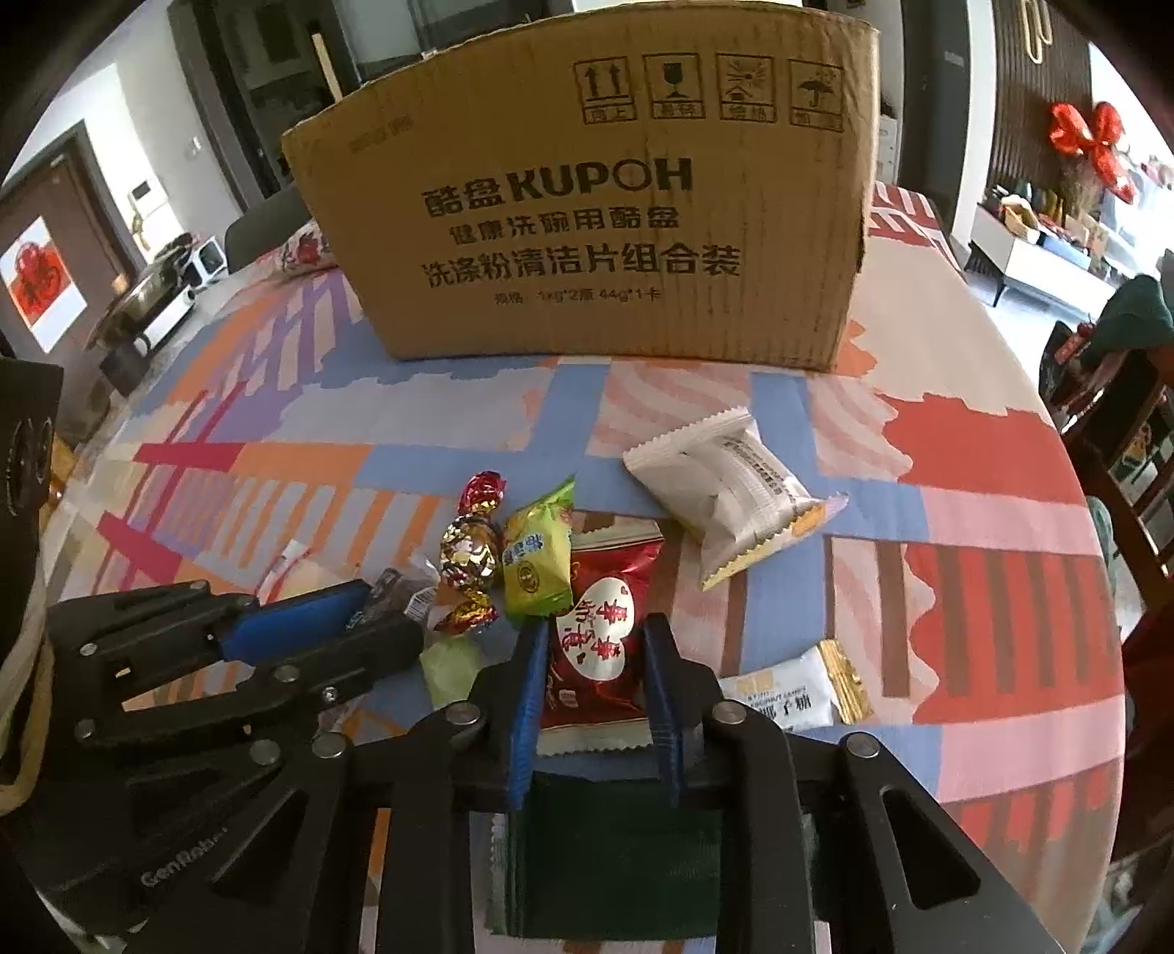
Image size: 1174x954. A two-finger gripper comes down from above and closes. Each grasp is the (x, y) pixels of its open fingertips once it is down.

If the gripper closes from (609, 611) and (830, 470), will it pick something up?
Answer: Yes

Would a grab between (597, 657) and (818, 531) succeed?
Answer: No

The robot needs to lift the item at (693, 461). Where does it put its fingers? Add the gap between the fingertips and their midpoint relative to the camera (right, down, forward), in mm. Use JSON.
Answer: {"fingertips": [[619, 560], [812, 454]], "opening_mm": 77, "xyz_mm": [42, -1, 139]}

